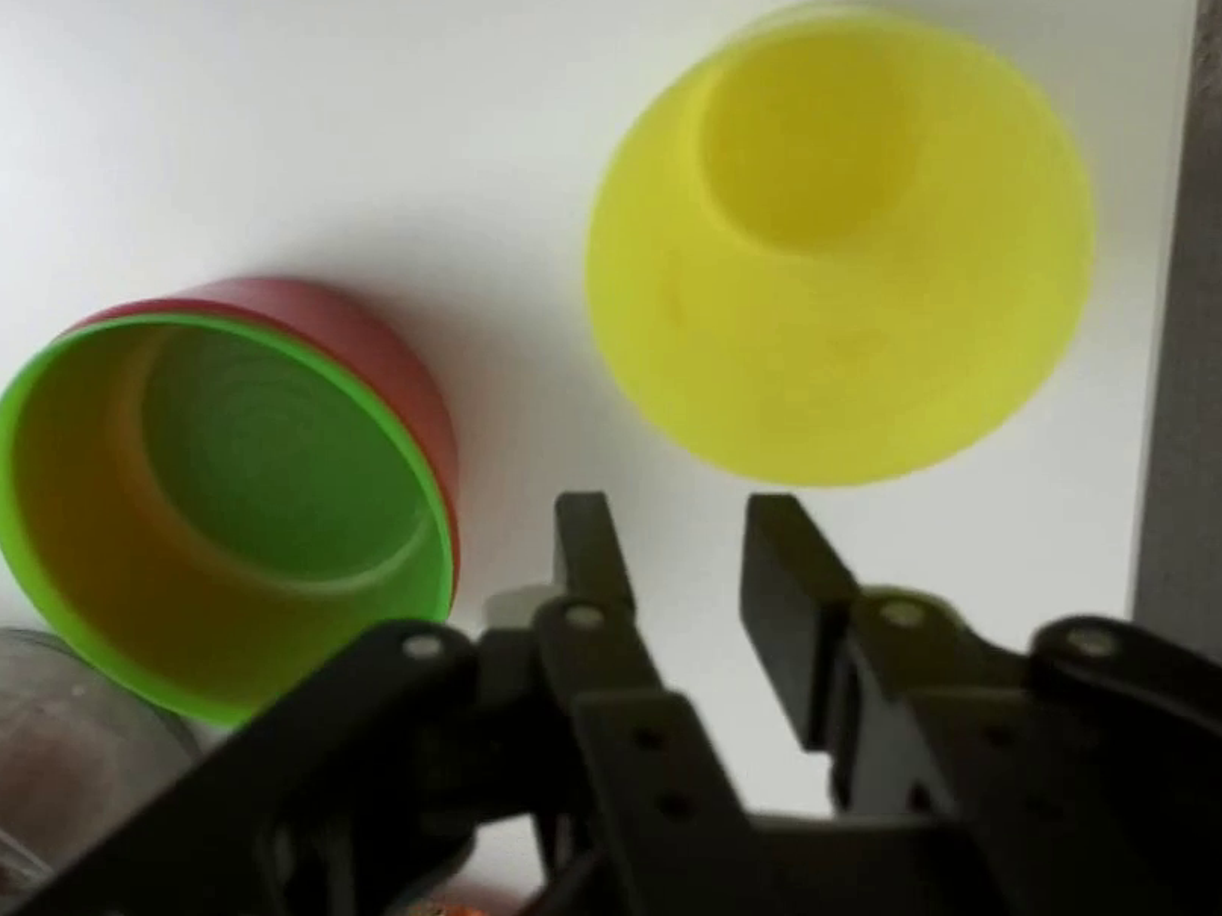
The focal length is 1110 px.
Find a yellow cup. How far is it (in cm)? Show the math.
Location: (842, 223)
Opposite edges: (589, 247), (1091, 247)
Span in the image = 1091 - 589 = 502 px
Physical span ~ 10.2 cm
Depth = focal length * physical span / span in the image = 1110 * 10.2 / 502 = 22.6 cm
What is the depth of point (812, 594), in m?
0.136
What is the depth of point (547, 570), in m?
0.315
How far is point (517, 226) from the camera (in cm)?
26.7
